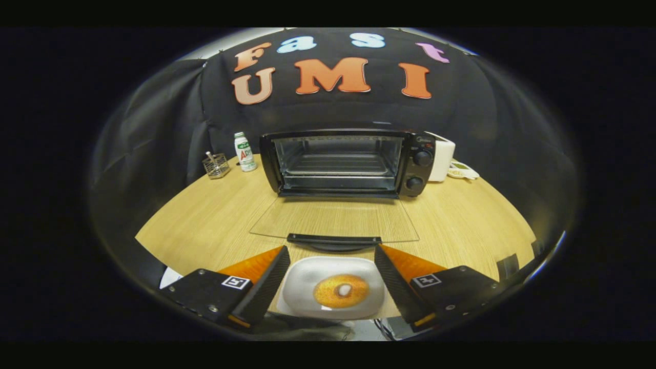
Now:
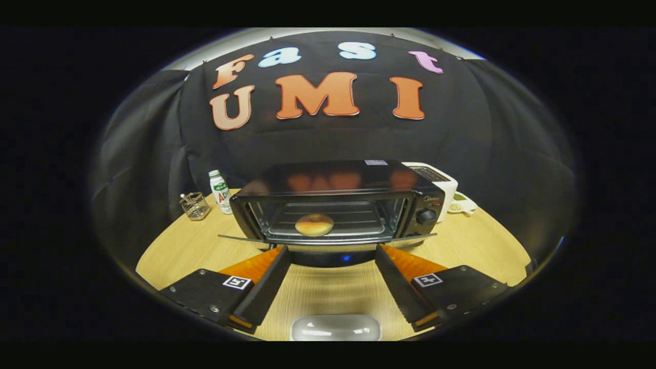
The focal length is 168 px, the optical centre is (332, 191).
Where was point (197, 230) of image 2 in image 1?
[215, 187]
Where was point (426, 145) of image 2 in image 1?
[433, 122]
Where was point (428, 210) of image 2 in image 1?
[422, 150]
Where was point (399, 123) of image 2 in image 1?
[407, 100]
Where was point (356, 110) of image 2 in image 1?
[368, 88]
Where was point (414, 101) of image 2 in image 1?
[421, 83]
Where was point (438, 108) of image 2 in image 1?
[444, 91]
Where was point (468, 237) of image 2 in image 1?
[468, 196]
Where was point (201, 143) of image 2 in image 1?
[222, 118]
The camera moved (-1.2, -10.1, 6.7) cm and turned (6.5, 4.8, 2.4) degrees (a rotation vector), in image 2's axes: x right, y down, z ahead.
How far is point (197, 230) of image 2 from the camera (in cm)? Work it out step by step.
Same point in image 1: (215, 187)
Lens distortion: too large to triangulate
Depth ≈ 42.8 cm
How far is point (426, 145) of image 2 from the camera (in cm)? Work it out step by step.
Same point in image 1: (433, 122)
Lens distortion: too large to triangulate
Depth ≈ 76.3 cm
